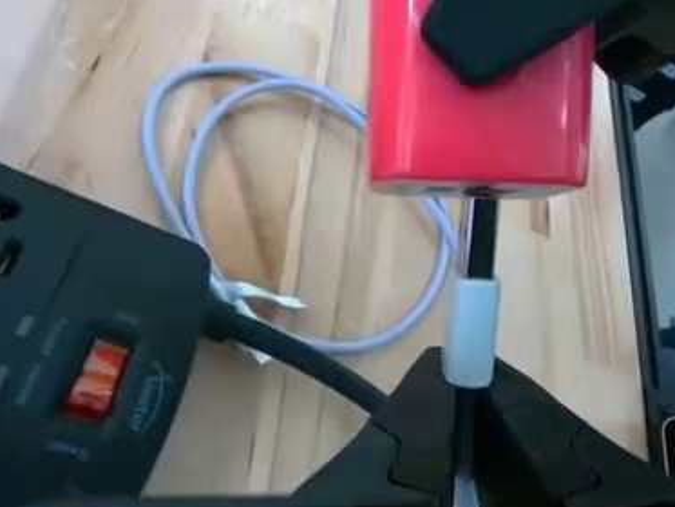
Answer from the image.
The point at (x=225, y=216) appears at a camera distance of 22.2cm.
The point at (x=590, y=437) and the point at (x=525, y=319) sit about 21.1cm from each other.
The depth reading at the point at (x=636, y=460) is 6.1cm.
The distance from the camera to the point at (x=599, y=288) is 30.1cm.
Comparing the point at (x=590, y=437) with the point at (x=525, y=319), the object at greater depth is the point at (x=525, y=319).
